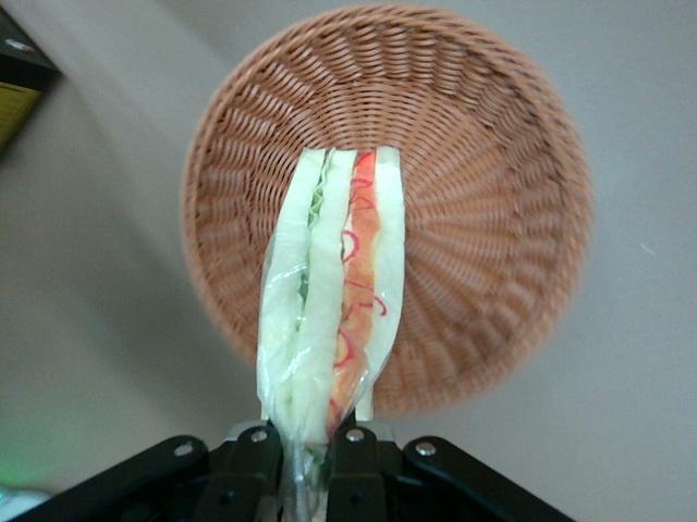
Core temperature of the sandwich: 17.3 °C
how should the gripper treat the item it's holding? Grip it lightly, since it looks soft and could get squashed.
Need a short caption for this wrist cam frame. Gripper holding a wrapped sandwich over a basket
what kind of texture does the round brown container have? It has a woven, wicker-like texture.
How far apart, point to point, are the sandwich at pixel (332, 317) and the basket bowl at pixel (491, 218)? The 3D distance between the sandwich at pixel (332, 317) and the basket bowl at pixel (491, 218) comes to 22.1 cm.
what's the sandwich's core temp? 17.3 °C
